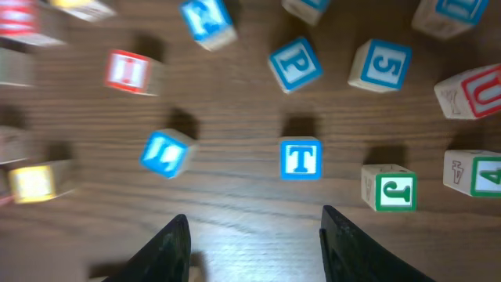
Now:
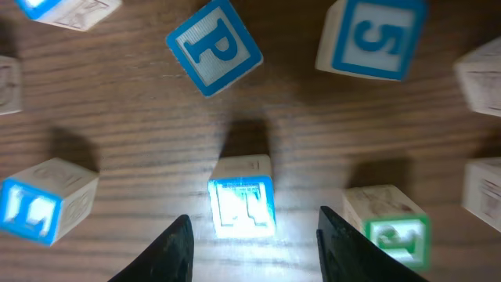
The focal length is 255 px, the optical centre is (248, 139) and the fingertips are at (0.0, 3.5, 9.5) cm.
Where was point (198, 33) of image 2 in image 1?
[287, 55]
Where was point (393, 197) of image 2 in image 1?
[395, 168]
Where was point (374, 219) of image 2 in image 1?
[383, 175]
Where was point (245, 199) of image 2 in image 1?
[303, 155]
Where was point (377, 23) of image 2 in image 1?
[386, 57]
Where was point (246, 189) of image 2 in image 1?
[304, 149]
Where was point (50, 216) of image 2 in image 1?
[176, 158]
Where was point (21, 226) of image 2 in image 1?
[155, 163]
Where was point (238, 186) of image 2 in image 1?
[299, 147]
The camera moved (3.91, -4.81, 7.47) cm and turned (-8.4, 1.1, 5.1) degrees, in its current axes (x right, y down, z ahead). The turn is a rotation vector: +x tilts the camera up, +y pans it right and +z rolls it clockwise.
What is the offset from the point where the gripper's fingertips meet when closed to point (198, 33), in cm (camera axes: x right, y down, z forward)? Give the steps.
Match in image 1: (287, 55)
Lens distortion: small
Without the rotation = (287, 55) rotated by (8.4, -1.1, -5.1) degrees = (275, 8)
Parallax in x = 275 - 198 = 77 px
Pixels from centre = 275 - 248 = 27 px
Depth = (focal length × move right - pixels from centre × move ahead) / parallax = (255 × 3.91 - 27 × 7.47) / 77 = (997.05 - 201.69) / 77 = 795.36 / 77 = 10.3 cm
Right of the camera = (x - centre x) × depth / focal length = (198 - 248) × 10.3 / 255 = -2.0 cm
Down from the camera = (y - centre y) × depth / focal length = (33 - 139) × 10.3 / 255 = -4.3 cm
Offset = (right, down, depth) - fingertips = (-2.0, -4.3, 10.3) - (0.0, 3.5, 9.5) = (-2.0, -7.8, 0.8) cm
Between the fingers? no
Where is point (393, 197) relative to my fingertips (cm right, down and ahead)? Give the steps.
Match in image 1: (395, 168)
Lens distortion: small
Without the rotation = (395, 168) rotated by (8.4, -1.1, -5.1) degrees = (389, 118)
Parallax in y = 118 - 197 = -79 px
Pixels from centre = 118 - 139 = -21 px
Depth = (focal length × move down - pixels from centre × move ahead) / parallax = (255 × (-4.81) - (-21) × 7.47) / (-79) = (-1226.55 - (-156.87)) / (-79) = -1069.68 / (-79) = 13.5 cm
Right of the camera = (x - centre x) × depth / focal length = (393 - 248) × 13.5 / 255 = 7.7 cm
Down from the camera = (y - centre y) × depth / focal length = (197 - 139) × 13.5 / 255 = 3.1 cm
Offset = (right, down, depth) - fingertips = (7.7, 3.1, 13.5) - (0.0, 3.5, 9.5) = (7.7, -0.4, 4.0) cm
Between the fingers? no
